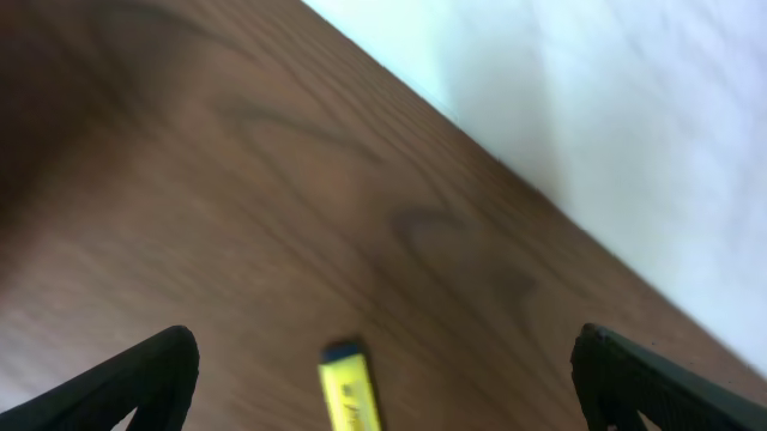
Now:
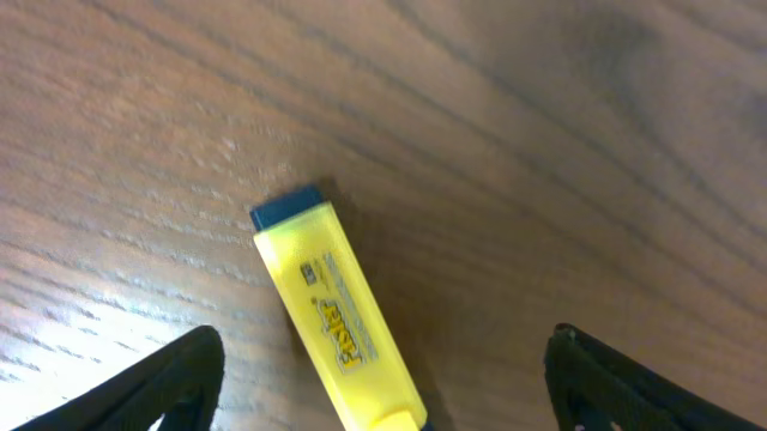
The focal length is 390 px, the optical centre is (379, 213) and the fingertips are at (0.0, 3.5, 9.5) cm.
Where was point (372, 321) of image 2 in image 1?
[372, 422]
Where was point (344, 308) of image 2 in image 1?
[360, 412]
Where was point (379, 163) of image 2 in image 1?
[387, 332]
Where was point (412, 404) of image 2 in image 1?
out of view
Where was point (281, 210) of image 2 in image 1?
[336, 353]
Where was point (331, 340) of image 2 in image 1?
[350, 427]
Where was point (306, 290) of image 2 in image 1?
[343, 400]
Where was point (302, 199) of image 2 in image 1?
[348, 349]
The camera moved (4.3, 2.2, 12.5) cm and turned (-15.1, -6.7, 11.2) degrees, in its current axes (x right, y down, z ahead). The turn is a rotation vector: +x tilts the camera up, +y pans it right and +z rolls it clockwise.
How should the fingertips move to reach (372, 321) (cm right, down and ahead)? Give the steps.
Same point in image 1: (372, 422)
Lens distortion: small
Corrected for the turn = (372, 422) rotated by (15.1, 6.7, -11.2) degrees = (444, 299)
Parallax in x = 444 - 372 = 72 px
Pixels from centre = 444 - 379 = 65 px
Depth = (focal length * move right - pixels from centre * move ahead) / parallax = (390 * 4.3 - 65 * 12.5) / 72 = (1677 - 812.5) / 72 = 864.5 / 72 = 12.0 cm
Right of the camera = (x - centre x) * depth / focal length = (372 - 379) * 12.0 / 390 = -0.2 cm
Down from the camera = (y - centre y) * depth / focal length = (321 - 213) * 12.0 / 390 = 3.3 cm
From the fingertips = (right, down, depth) - fingertips = (-0.2, 3.3, 12.0) - (0.0, 3.5, 9.5) = (-0.2, -0.2, 2.5) cm
Is that point where the fingertips would close? no
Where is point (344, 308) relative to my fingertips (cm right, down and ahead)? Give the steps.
Same point in image 1: (360, 412)
Lens distortion: small
Corrected for the turn = (360, 412) rotated by (15.1, 6.7, -11.2) degrees = (432, 292)
Parallax in x = 432 - 344 = 88 px
Pixels from centre = 432 - 379 = 53 px
Depth = (focal length * move right - pixels from centre * move ahead) / parallax = (390 * 4.3 - 53 * 12.5) / 88 = (1677 - 662.5) / 88 = 1014.5 / 88 = 11.5 cm
Right of the camera = (x - centre x) * depth / focal length = (344 - 379) * 11.5 / 390 = -1.0 cm
Down from the camera = (y - centre y) * depth / focal length = (308 - 213) * 11.5 / 390 = 2.8 cm
From the fingertips = (right, down, depth) - fingertips = (-1.0, 2.8, 11.5) - (0.0, 3.5, 9.5) = (-1.0, -0.7, 2.0) cm
Is that point where the fingertips would close? no
